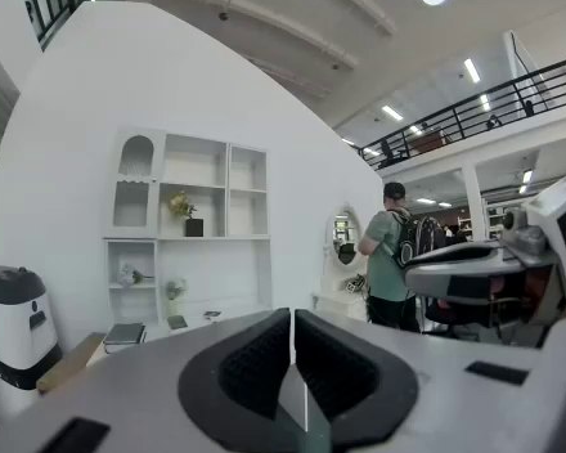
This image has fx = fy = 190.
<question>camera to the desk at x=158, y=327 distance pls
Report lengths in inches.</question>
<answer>Looks like 37.3 in.</answer>
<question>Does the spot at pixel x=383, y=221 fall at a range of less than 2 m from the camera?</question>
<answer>Yes.</answer>
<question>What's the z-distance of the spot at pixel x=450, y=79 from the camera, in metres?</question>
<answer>Estimated at 2.976 m.</answer>
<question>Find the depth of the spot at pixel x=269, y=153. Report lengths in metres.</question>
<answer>I'd estimate 1.378 m.</answer>
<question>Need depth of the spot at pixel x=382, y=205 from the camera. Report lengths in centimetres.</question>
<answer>Around 252.4 cm.</answer>
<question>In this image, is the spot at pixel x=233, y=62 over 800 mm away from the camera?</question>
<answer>Yes.</answer>
